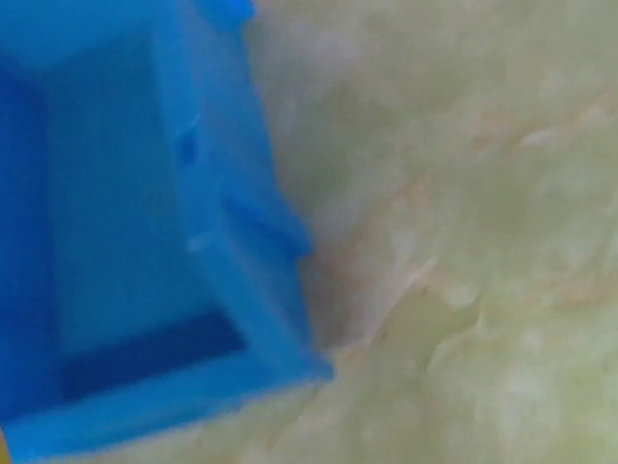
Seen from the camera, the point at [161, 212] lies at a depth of 325 mm.
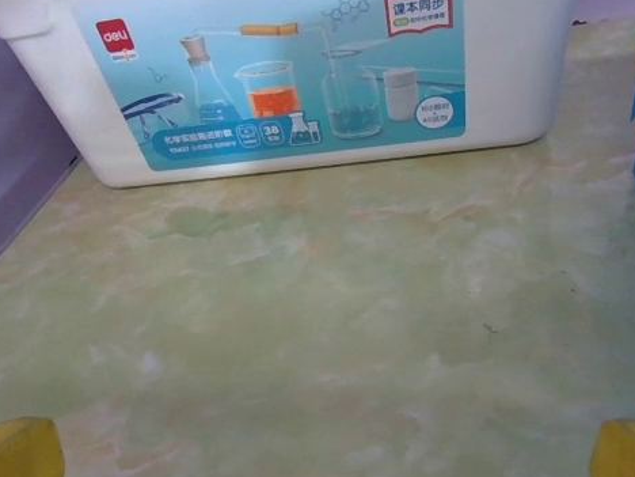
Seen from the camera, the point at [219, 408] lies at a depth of 198 mm.
